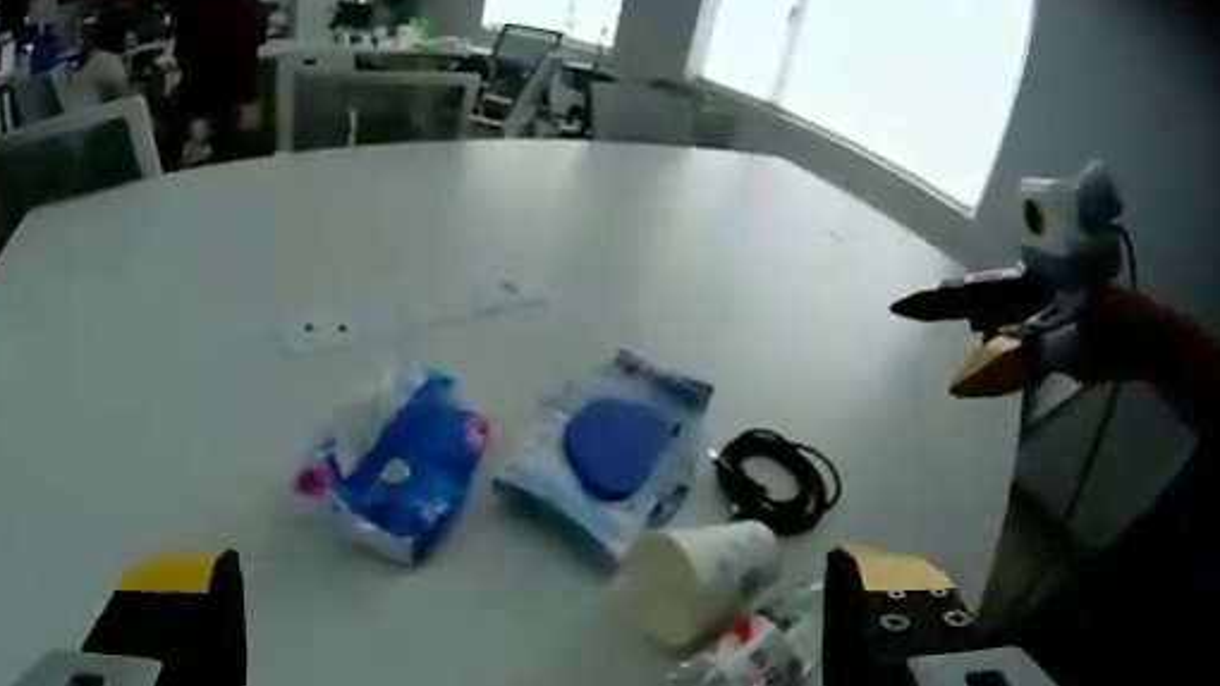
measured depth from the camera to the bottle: 20.4 cm
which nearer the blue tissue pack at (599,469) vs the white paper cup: the white paper cup
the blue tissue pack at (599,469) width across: 13.2 cm
